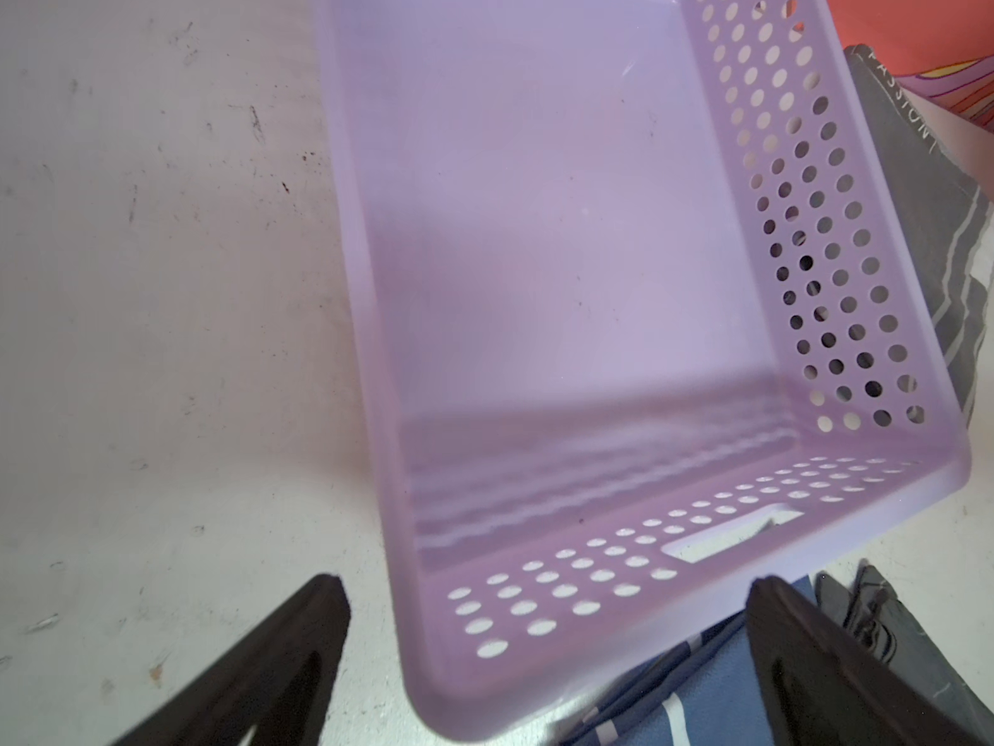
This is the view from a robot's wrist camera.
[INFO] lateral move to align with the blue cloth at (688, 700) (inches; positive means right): +3
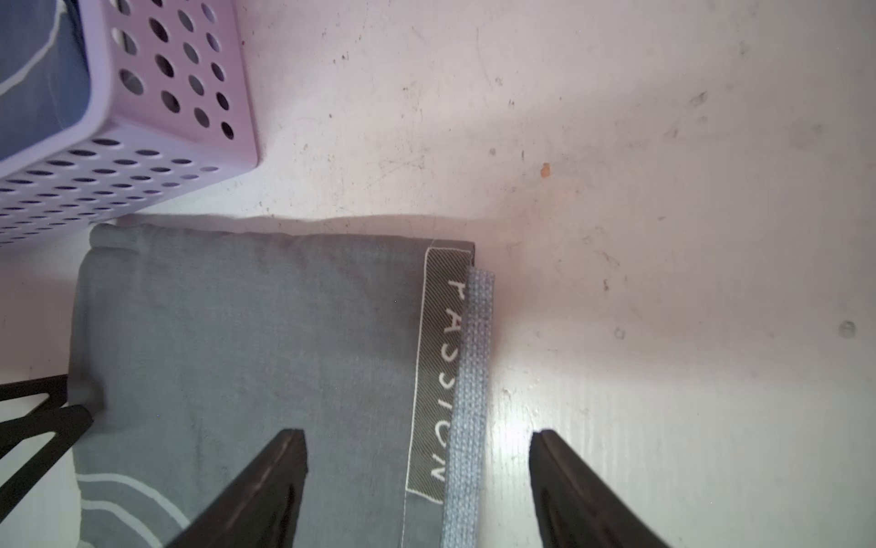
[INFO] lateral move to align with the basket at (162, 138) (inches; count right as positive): -4
